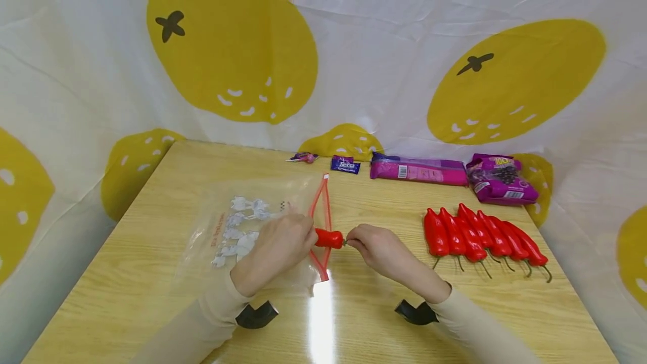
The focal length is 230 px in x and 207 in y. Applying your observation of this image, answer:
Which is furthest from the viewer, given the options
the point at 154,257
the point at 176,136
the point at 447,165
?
the point at 447,165

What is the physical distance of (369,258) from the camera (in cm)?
37.3

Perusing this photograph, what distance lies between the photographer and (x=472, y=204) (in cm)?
65.8

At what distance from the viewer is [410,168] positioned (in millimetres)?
663

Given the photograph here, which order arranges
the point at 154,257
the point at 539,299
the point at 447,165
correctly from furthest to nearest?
the point at 447,165 → the point at 539,299 → the point at 154,257

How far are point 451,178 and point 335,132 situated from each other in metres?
0.374

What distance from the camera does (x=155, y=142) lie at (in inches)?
22.65

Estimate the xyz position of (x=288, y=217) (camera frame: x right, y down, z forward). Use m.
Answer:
(-0.056, 0.063, 0.364)

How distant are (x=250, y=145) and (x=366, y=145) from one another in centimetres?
32.6

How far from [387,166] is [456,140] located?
20.2 centimetres

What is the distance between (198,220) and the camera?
1.630 ft

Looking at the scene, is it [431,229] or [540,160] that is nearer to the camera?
[431,229]

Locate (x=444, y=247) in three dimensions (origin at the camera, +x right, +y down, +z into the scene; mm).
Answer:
(265, 164, 517)

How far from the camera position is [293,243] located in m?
0.333

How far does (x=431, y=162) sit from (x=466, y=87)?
0.237m

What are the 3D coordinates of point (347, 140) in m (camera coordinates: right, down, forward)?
(0.062, -0.126, 0.649)

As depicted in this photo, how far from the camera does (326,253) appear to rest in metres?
0.423

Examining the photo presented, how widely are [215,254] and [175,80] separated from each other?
0.420 metres

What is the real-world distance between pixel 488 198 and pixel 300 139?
0.554 metres

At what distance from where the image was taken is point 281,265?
1.059 ft

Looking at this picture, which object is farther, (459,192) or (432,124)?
(459,192)

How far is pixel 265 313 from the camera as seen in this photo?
33.0 cm

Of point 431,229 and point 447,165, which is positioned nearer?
point 431,229
